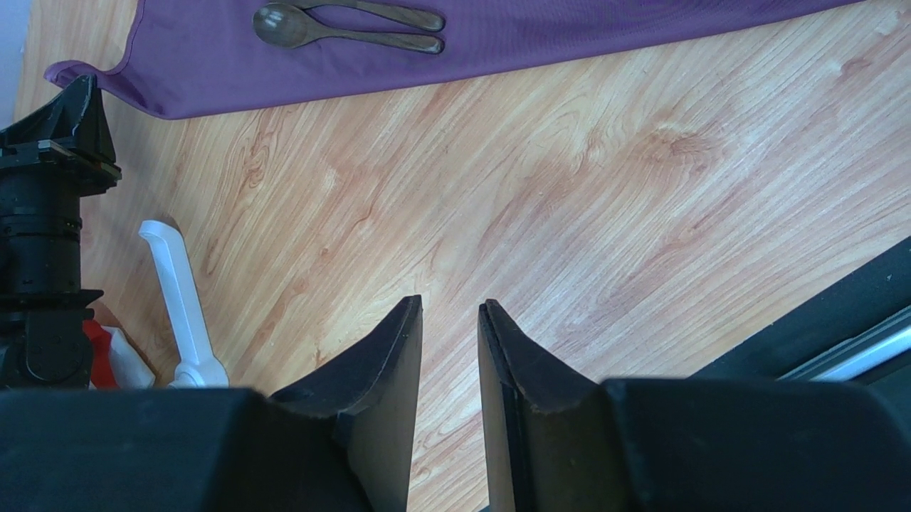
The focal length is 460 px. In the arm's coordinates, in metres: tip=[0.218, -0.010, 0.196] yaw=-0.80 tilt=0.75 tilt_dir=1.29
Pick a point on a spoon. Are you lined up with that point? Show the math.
Spoon: pixel (289, 29)
Where the gripper would land if it went straight down: (566, 219)
Gap right in the picture ≈ -0.209 m
Gap up in the picture ≈ 0.136 m
Picture right, in the arm's axes = (cos(yaw), sin(yaw)) = (cos(-0.80), sin(-0.80)) = (0.697, -0.717)
Picture up, in the arm's axes = (-sin(yaw), cos(yaw)) = (0.717, 0.697)
Move = gap right × picture right + gap up × picture up = -0.209 × (0.697, -0.717) + 0.136 × (0.717, 0.697) = (-0.048, 0.245) m
Target = tip + move = (0.218, -0.010) + (-0.048, 0.245) = (0.170, 0.235) m
Distance to move = √((-0.048)² + 0.245²) = 0.250 m
Lined up (within 0.02 m)? 0.250 ≥ 0.02, so no
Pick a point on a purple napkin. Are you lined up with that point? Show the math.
Purple napkin: pixel (197, 68)
Where the gripper would land if it went straight down: (566, 219)
Gap right in the picture ≈ -0.333 m
Gap up in the picture ≈ 0.119 m
Picture right, in the arm's axes = (cos(yaw), sin(yaw)) = (cos(-0.80), sin(-0.80)) = (0.697, -0.717)
Picture up, in the arm's axes = (-sin(yaw), cos(yaw)) = (0.717, 0.697)
Move = gap right × picture right + gap up × picture up = -0.333 × (0.697, -0.717) + 0.119 × (0.717, 0.697) = (-0.147, 0.322) m
Target = tip + move = (0.218, -0.010) + (-0.147, 0.322) = (0.071, 0.312) m
Distance to move = √((-0.147)² + 0.322²) = 0.354 m
Lined up (within 0.02 m)? 0.354 ≥ 0.02, so no
